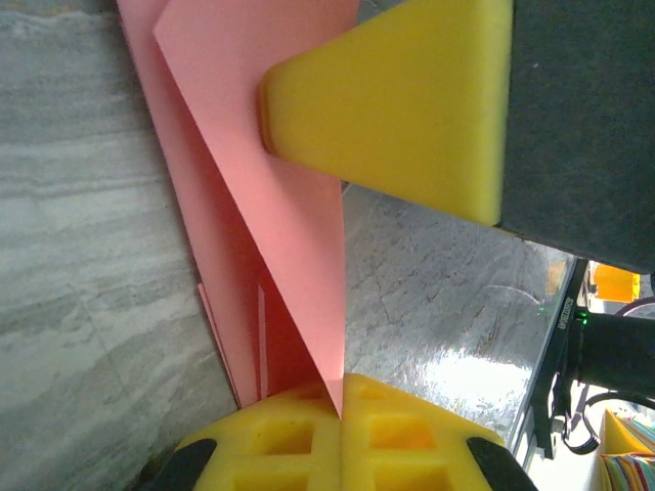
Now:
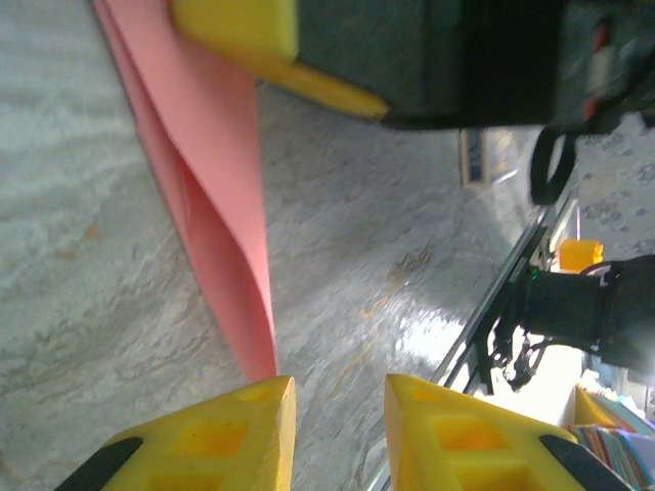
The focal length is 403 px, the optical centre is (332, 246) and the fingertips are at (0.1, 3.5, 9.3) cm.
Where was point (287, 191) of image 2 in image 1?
[371, 314]
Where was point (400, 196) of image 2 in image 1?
[474, 274]
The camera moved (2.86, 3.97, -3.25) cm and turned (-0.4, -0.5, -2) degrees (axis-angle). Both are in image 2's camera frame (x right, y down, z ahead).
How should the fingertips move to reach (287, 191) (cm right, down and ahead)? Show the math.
In image 1: (371, 314)
Lens distortion: small
Without the rotation = (371, 314) rotated by (0.4, 0.5, 2) degrees = (372, 313)
Disparity in y = 313 - 191 = 122 px
Pixels from centre = 313 - 246 = 67 px
Depth = (focal length · move down - pixels from centre · move ahead) / disparity = (403 · 3.97 - 67 · (-3.25)) / 122 = (1599.91 - (-217.75)) / 122 = 1817.66 / 122 = 14.9 cm
Right of the camera = (x - centre x) · depth / focal length = (287 - 332) · 14.9 / 403 = -1.7 cm
Down from the camera = (y - centre y) · depth / focal length = (191 - 246) · 14.9 / 403 = -2.0 cm
From the fingertips = (right, down, depth) - fingertips = (-1.7, -2.0, 14.9) - (0.1, 3.5, 9.3) = (-1.8, -5.5, 5.6) cm
If I closed now, would that point be between the fingertips? no
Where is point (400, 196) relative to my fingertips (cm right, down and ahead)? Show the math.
In image 1: (474, 274)
Lens distortion: small
Without the rotation = (474, 274) rotated by (0.4, 0.5, 2) degrees = (477, 276)
Disparity in y = 276 - 196 = 80 px
Pixels from centre = 276 - 246 = 30 px
Depth = (focal length · move down - pixels from centre · move ahead) / disparity = (403 · 3.97 - 30 · (-3.25)) / 80 = (1599.91 - (-97.5)) / 80 = 1697.41 / 80 = 21.2 cm
Right of the camera = (x - centre x) · depth / focal length = (400 - 332) · 21.2 / 403 = 3.6 cm
Down from the camera = (y - centre y) · depth / focal length = (196 - 246) · 21.2 / 403 = -2.6 cm
From the fingertips = (right, down, depth) - fingertips = (3.6, -2.6, 21.2) - (0.1, 3.5, 9.3) = (3.5, -6.1, 11.9) cm
If I closed now, would that point be between the fingertips? no
